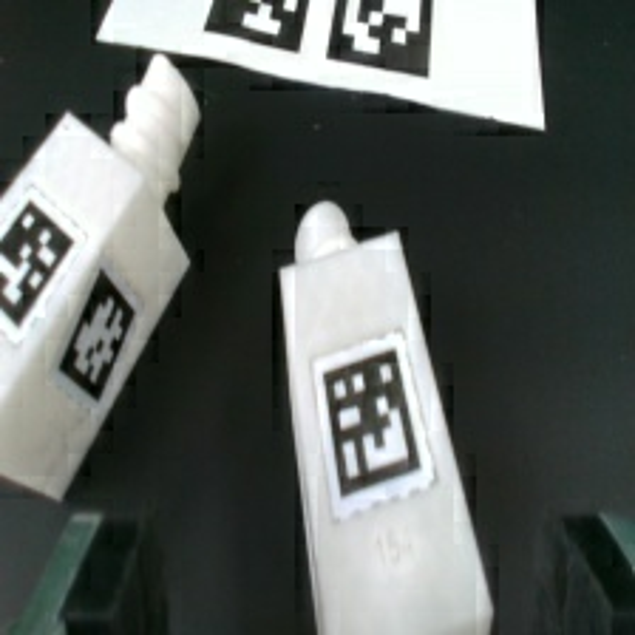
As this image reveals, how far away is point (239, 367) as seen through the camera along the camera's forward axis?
155 millimetres

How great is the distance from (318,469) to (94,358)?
0.08 m

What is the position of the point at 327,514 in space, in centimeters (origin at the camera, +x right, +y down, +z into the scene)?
(0.1, 2.6, 10.2)

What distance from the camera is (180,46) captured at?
0.703 feet

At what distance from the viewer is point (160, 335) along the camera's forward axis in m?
0.16

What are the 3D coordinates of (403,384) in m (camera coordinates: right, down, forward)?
(0.021, 0.010, 0.114)

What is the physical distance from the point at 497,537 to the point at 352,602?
60 mm

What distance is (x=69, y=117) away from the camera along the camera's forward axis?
14.9 cm

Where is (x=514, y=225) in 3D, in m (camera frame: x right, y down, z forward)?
(0.075, -0.019, 0.175)

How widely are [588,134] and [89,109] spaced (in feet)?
0.71

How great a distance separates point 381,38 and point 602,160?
10.0 centimetres

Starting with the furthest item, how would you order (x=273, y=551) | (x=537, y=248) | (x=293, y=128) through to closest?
(x=293, y=128)
(x=537, y=248)
(x=273, y=551)

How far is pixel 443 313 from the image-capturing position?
0.16m

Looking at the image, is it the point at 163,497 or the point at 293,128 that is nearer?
the point at 163,497

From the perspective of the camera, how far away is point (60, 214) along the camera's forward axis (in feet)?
0.45

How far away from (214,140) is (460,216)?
0.343 ft

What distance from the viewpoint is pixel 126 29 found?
0.22 m

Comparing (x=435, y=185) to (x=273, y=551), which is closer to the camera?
(x=273, y=551)

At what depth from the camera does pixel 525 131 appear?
0.631 ft

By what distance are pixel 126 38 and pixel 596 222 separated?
21.3 centimetres

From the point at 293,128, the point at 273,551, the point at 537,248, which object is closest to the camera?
the point at 273,551

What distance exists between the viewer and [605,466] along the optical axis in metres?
0.14

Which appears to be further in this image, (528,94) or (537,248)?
(528,94)
